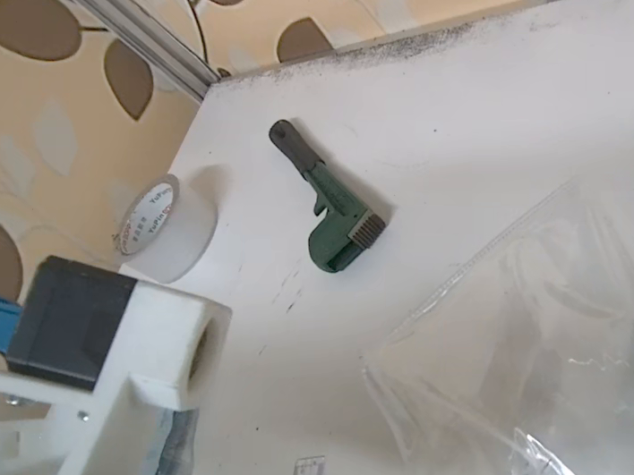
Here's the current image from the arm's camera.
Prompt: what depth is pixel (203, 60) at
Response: 855 millimetres

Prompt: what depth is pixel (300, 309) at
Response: 518 millimetres

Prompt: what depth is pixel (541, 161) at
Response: 412 millimetres

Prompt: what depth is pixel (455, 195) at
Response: 456 millimetres

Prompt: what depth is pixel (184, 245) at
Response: 656 millimetres

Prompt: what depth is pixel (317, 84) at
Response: 676 millimetres

